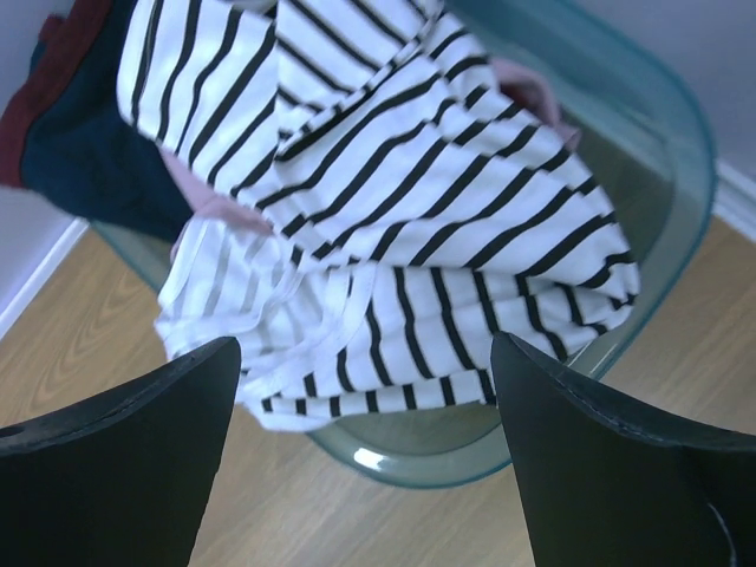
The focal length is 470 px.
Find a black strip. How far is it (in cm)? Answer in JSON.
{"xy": [225, 106], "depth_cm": 22.9}
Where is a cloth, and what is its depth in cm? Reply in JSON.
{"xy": [440, 223], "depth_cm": 20.4}
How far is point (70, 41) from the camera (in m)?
0.27
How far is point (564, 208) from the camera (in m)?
0.20
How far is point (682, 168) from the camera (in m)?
0.22
